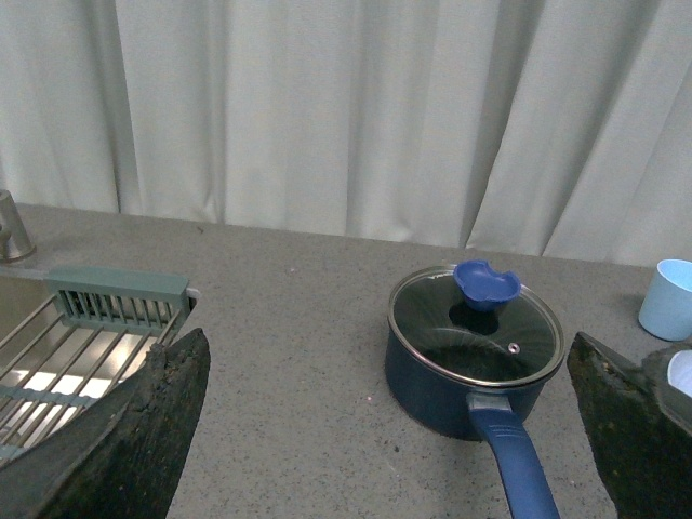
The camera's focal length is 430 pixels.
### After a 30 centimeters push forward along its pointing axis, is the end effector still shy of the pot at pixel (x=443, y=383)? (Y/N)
N

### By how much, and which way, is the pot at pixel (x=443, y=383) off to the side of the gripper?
Centering the tool tip on the pot at pixel (x=443, y=383) calls for a sideways translation of 7.5 centimeters to the right.

